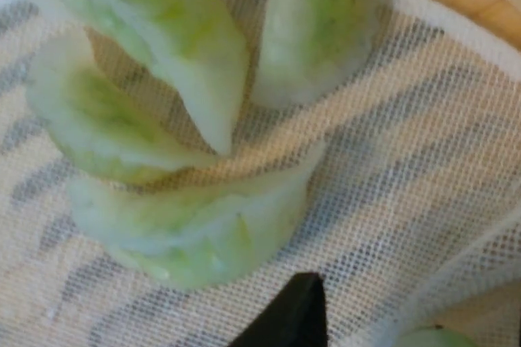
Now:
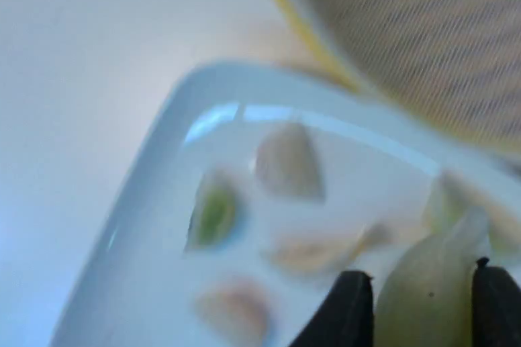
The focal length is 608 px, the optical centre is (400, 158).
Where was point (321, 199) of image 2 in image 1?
out of view
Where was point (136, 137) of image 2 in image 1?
out of view
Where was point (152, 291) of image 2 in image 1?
out of view
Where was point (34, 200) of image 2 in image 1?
out of view
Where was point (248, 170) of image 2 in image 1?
out of view
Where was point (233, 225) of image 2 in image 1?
out of view
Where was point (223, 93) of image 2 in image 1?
out of view
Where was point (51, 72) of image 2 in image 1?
out of view
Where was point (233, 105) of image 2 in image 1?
out of view
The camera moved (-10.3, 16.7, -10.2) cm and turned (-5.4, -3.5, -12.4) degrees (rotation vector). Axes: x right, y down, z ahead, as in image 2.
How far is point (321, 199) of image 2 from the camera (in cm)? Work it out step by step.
In image 1: out of view, so can't triangulate
Depth: about 30.9 cm
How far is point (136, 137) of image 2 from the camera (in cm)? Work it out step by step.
In image 1: out of view, so can't triangulate
Depth: about 33.0 cm
